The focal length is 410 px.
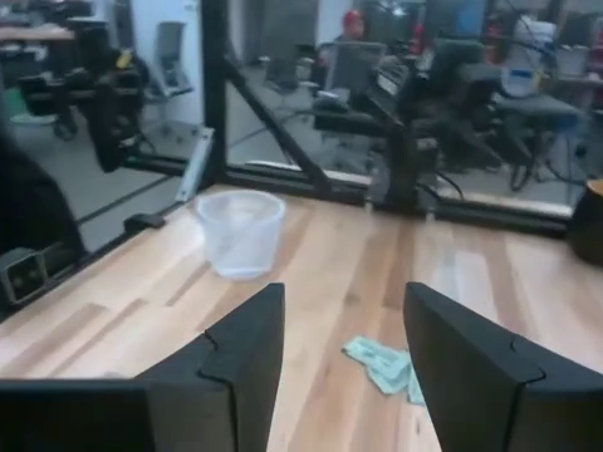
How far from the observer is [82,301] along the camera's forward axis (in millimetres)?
451

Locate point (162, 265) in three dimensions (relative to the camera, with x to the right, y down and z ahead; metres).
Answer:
(-0.179, 0.051, 0.530)

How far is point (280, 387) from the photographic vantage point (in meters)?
0.36

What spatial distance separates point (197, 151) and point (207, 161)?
0.03 meters

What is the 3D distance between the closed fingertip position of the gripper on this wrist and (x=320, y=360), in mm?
311

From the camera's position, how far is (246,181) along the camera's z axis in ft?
2.70

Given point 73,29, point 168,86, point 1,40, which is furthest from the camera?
point 168,86

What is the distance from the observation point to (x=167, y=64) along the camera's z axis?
149.09 inches

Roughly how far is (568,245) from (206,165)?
2.117 feet

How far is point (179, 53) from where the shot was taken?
3838 mm

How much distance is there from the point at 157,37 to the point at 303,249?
3.74 m

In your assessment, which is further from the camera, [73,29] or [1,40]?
[1,40]

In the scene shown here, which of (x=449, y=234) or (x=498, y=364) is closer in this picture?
(x=498, y=364)

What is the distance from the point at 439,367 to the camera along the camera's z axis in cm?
8.4

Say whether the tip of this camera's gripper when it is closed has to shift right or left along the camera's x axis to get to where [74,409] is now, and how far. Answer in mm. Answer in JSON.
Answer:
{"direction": "left", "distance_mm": 33}

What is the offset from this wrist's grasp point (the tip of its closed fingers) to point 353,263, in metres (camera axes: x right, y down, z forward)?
(0.062, 0.033, 0.470)

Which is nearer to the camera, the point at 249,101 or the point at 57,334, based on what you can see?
the point at 57,334

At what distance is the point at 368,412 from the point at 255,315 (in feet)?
1.01

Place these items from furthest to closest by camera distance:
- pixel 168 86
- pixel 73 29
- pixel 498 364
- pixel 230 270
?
pixel 168 86, pixel 73 29, pixel 230 270, pixel 498 364

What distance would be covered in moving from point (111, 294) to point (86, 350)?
0.09 metres

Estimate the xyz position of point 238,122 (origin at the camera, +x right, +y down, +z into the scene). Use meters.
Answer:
(-0.127, -0.207, 0.822)

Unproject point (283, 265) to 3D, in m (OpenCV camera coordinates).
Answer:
(-0.024, 0.054, 0.556)

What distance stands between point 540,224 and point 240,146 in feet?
1.99

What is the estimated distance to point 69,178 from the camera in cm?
276.4

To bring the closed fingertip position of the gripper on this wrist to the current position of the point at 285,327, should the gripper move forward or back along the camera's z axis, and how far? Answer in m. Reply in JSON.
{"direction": "forward", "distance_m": 0.333}

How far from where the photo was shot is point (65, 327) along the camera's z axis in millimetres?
413

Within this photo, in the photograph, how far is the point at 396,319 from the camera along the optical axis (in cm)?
46.8
